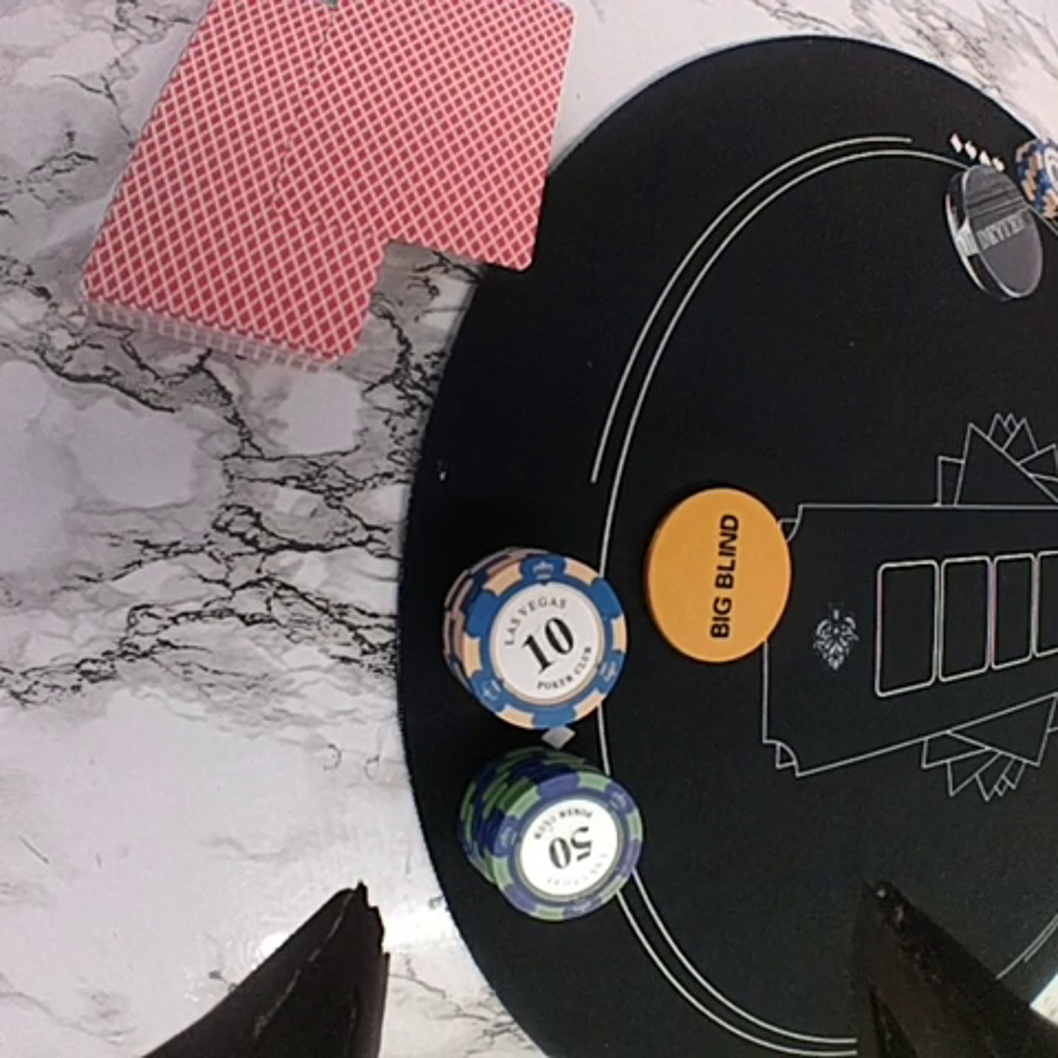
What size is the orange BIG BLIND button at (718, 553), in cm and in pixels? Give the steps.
Physical size ~ 4.9 cm
Endpoints: (718, 490), (718, 662)
Apparent size = 662 - 490 = 172 px
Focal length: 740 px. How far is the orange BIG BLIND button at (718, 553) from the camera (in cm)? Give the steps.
Depth = focal length * physical size / apparent size = 740 * 4.9 / 172 = 21.1 cm
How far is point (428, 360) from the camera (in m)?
0.176
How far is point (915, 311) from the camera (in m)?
0.252
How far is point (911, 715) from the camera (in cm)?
25.2
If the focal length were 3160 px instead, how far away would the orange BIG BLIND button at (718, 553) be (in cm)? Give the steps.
Depth = focal length * physical size / apparent size = 3160 * 4.9 / 172 = 90.0 cm
